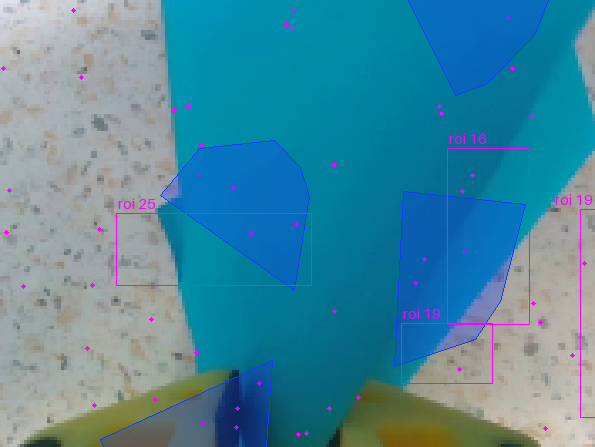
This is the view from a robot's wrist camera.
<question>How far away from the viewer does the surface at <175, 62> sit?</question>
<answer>roughly 4.6 inches</answer>
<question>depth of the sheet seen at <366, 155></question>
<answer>roughly 3.8 inches</answer>
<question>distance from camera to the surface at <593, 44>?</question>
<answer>roughly 4.2 inches</answer>
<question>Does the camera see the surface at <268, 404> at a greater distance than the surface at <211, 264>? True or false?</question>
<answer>false</answer>
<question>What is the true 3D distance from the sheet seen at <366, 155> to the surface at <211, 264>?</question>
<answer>roughly 1.7 inches</answer>
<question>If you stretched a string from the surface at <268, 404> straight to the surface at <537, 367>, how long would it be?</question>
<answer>roughly 2.3 inches</answer>
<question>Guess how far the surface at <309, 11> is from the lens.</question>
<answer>roughly 4.2 inches</answer>
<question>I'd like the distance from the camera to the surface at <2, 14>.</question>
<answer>roughly 4.8 inches</answer>
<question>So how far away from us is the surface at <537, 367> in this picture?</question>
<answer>roughly 3.9 inches</answer>
